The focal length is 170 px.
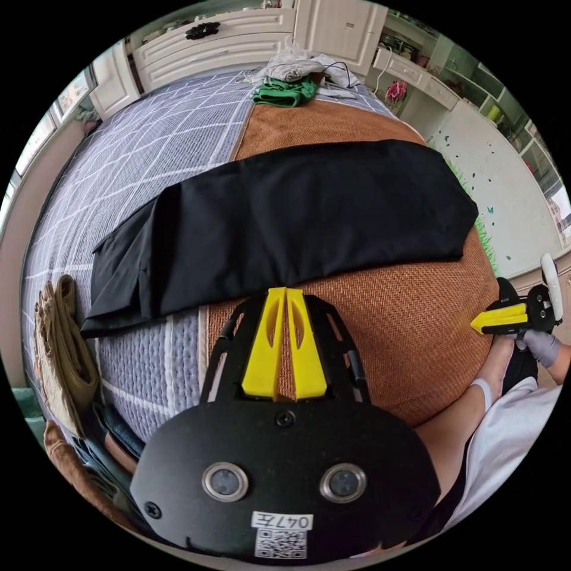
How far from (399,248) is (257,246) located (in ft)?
0.795

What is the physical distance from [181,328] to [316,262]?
21.7cm

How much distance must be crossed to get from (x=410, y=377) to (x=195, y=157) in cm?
64.2

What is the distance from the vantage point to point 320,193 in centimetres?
26.7

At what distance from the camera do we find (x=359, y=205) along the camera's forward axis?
26.7 cm

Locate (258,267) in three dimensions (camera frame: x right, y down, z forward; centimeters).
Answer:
(-3.9, -3.1, 22.9)

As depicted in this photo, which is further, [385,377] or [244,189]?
[244,189]

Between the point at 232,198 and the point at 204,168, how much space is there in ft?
0.499

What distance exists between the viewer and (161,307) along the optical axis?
7.86 inches

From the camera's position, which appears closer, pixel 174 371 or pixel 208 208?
pixel 174 371

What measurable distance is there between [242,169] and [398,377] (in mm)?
456

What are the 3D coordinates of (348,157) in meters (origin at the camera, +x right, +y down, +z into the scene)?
(0.139, -0.299, 0.294)

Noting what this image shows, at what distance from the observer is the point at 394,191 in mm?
284

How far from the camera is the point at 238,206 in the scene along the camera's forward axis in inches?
9.80

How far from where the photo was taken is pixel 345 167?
287 millimetres

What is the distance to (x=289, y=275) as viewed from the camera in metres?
0.231

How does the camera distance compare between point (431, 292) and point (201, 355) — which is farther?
point (431, 292)

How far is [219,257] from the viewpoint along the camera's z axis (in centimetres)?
22.5

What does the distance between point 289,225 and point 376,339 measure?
8.65 inches

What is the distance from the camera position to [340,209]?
262 millimetres

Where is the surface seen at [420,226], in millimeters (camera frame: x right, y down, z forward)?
(277, -132, 268)
